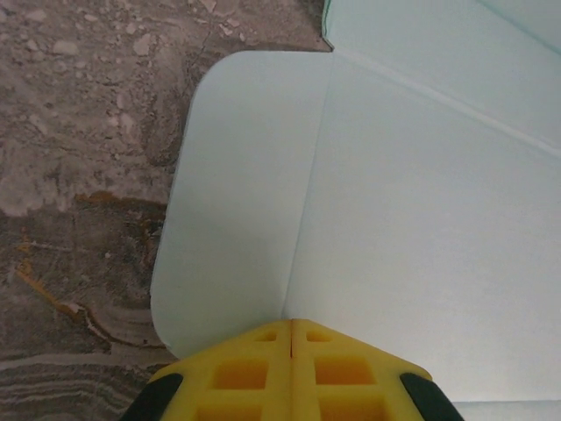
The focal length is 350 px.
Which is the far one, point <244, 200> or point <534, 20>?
Point <534, 20>.

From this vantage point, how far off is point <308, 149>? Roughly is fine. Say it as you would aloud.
Four inches.

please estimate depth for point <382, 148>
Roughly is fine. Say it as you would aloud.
Four inches.

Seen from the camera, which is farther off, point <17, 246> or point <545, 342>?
Point <545, 342>.

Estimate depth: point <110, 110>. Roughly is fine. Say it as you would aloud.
Three inches.

